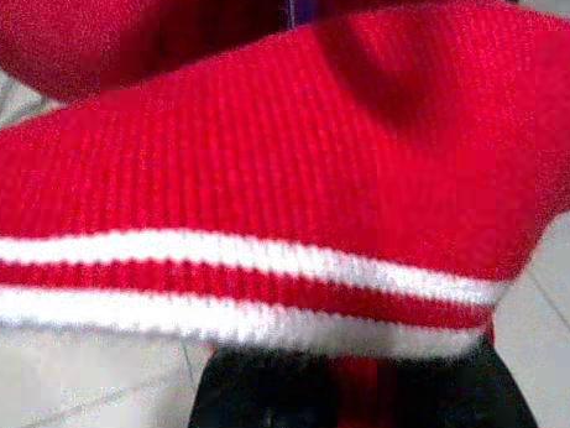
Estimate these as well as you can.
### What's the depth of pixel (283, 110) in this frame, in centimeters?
Estimated at 5.4 cm.

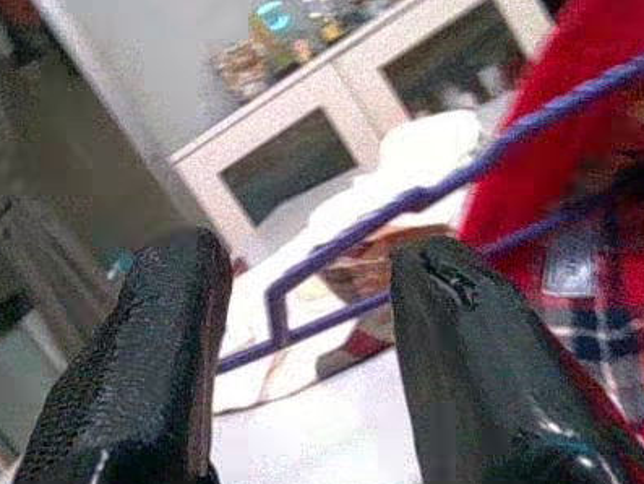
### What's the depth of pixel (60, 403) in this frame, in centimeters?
Estimated at 6.1 cm.

